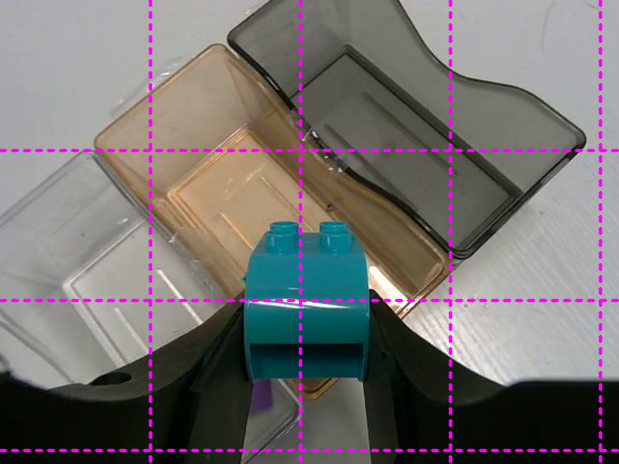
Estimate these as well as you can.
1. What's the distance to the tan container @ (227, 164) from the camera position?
27.7 centimeters
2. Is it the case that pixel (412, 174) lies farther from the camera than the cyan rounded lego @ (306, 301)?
yes
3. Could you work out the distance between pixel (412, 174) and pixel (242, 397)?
18.3 centimeters
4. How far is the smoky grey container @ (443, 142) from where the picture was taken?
26.3 centimeters
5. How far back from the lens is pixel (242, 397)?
11.3 centimeters
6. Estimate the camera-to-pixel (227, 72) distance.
23.4 centimeters
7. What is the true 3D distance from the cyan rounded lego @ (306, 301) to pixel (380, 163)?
16.4 centimeters
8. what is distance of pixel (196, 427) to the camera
7.4 centimeters
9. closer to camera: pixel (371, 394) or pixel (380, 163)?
pixel (371, 394)
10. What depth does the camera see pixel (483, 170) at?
25.3 centimeters
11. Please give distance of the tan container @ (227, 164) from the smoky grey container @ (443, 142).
13.1 centimeters
